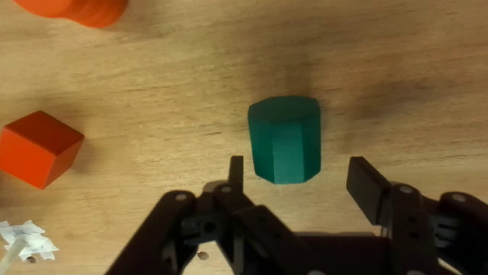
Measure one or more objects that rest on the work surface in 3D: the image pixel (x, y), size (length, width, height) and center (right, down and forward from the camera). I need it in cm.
1. green octagonal block: [285, 131]; [3.8, 3.6, 3.8]; [2.3, -0.2, 15.7] cm

